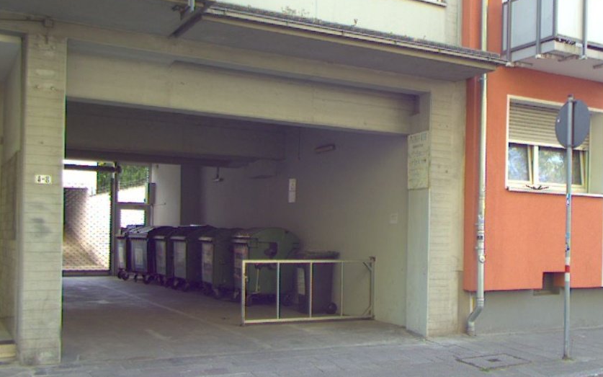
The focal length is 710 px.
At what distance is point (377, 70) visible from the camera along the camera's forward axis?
9.70 m

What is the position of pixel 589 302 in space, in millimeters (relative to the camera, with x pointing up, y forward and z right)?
(-1812, 11411, 4799)

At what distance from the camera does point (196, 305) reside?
12309mm

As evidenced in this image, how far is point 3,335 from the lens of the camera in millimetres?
7819

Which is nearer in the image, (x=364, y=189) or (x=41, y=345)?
(x=41, y=345)

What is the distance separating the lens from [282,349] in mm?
8438

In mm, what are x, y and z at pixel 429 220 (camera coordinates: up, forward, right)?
(-443, 9991, 1828)

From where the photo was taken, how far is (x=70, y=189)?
114 feet

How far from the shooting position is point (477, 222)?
9940 mm

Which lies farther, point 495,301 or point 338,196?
point 338,196

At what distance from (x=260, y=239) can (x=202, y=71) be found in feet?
15.8

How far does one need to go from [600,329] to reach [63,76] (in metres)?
8.21

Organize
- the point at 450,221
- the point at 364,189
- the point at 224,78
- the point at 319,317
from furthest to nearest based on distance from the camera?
the point at 364,189
the point at 319,317
the point at 450,221
the point at 224,78

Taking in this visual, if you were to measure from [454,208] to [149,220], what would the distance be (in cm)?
1097

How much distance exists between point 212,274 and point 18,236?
23.5ft

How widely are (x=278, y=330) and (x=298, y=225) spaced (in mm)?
4379

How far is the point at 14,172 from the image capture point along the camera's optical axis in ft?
25.7

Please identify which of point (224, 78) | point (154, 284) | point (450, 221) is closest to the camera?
point (224, 78)

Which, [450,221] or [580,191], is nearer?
[450,221]

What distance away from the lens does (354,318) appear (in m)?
10.9

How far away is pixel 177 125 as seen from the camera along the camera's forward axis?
13759 millimetres

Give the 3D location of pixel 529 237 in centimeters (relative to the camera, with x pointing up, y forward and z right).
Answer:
(-72, 1062, 349)

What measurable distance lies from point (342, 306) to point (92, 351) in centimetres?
520
